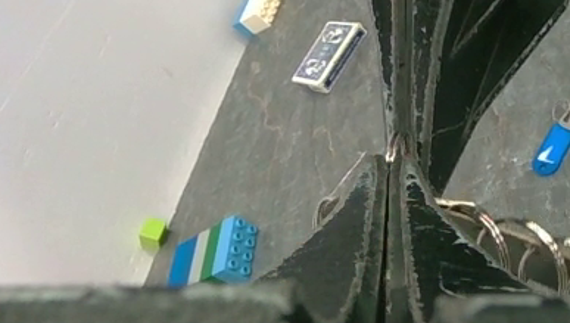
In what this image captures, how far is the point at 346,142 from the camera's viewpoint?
663 millimetres

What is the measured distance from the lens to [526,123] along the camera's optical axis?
0.490 metres

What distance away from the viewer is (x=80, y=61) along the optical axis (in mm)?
854

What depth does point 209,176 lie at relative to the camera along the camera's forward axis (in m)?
0.854

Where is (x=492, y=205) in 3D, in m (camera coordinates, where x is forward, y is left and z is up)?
(0.476, -0.159, -0.035)

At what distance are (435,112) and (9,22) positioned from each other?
76.1cm

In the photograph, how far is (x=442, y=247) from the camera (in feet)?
0.300

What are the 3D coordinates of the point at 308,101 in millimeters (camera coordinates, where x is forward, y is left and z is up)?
(766, -30, 73)

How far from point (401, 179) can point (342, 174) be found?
20.27 inches

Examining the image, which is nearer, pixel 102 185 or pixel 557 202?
pixel 557 202

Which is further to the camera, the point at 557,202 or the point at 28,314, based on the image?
the point at 557,202

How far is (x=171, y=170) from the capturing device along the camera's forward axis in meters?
0.912

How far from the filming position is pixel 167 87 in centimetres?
92.8

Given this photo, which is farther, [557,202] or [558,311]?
[557,202]

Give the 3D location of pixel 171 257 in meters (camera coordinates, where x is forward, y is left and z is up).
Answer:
(0.815, 0.131, -0.112)

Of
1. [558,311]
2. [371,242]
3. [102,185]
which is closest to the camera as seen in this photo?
[558,311]

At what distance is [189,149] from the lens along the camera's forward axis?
932 millimetres

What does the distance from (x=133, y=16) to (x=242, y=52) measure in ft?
0.590

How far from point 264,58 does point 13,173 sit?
34.6 cm

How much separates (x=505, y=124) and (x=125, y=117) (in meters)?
0.539

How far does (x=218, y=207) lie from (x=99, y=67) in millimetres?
252

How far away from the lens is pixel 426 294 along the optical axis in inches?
2.92

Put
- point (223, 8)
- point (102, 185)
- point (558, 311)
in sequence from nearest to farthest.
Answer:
point (558, 311) < point (102, 185) < point (223, 8)
